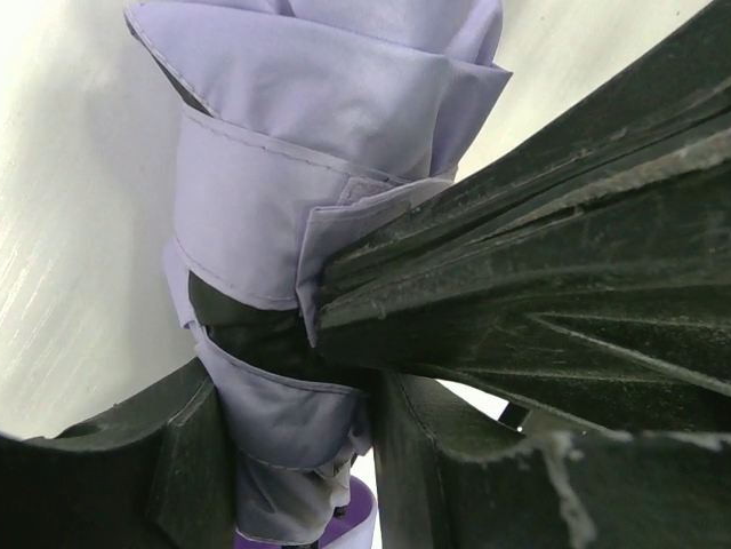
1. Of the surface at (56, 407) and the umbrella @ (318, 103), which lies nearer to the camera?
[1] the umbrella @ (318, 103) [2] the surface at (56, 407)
1
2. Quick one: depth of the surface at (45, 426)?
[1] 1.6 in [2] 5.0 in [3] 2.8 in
2
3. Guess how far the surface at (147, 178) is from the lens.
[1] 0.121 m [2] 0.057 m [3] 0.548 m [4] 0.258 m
1
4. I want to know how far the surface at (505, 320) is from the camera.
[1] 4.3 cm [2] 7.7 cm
2
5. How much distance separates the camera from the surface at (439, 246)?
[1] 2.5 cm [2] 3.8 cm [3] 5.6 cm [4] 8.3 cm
4
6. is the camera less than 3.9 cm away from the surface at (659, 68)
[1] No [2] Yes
1
